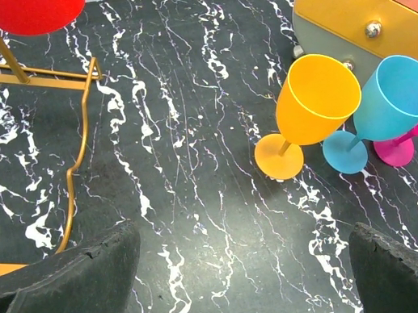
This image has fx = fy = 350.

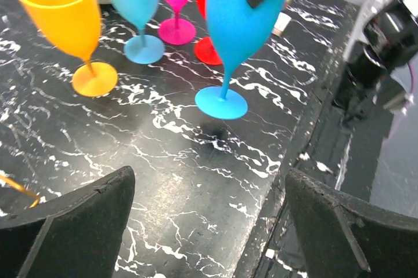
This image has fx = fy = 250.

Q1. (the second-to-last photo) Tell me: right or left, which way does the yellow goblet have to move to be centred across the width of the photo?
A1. left

